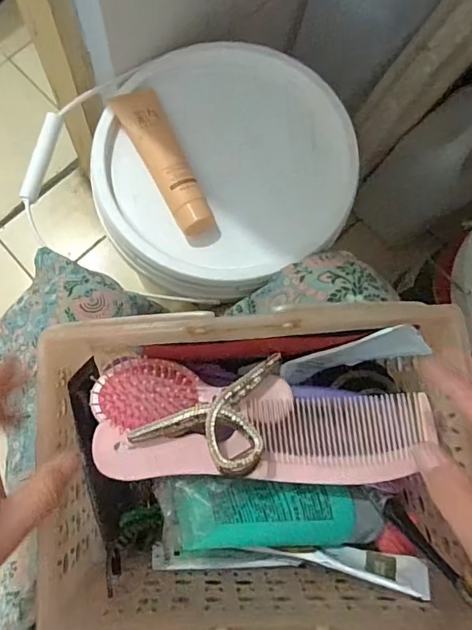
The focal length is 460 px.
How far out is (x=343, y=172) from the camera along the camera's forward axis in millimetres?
518

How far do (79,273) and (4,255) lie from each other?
1.638 feet

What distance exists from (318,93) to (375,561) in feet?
1.473

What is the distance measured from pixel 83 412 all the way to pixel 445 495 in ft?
0.705

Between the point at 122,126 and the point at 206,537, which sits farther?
the point at 122,126

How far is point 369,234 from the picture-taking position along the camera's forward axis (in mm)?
906

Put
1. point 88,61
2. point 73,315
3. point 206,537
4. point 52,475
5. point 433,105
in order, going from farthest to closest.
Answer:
point 433,105 → point 88,61 → point 73,315 → point 206,537 → point 52,475

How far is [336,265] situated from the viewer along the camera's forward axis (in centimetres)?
44.7

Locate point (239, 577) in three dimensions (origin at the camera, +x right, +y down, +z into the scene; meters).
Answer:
(-0.001, 0.170, 0.320)

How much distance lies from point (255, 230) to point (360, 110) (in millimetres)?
394

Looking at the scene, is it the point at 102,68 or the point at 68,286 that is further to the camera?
the point at 102,68

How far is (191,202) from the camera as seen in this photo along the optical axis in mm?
481

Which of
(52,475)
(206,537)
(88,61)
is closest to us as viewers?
(52,475)

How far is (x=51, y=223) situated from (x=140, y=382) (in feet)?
2.092

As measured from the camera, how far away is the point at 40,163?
46.6cm

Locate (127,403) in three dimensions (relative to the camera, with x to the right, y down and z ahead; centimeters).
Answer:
(-7.4, 5.8, 30.7)

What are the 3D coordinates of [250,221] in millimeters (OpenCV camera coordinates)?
(13, -107, 524)

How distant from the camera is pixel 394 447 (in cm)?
31.7

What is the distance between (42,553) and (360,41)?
77.3 cm

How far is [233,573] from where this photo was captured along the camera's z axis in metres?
0.327

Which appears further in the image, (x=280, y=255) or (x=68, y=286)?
(x=280, y=255)

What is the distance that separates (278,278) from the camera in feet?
1.565

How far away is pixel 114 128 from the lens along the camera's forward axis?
1.660 ft
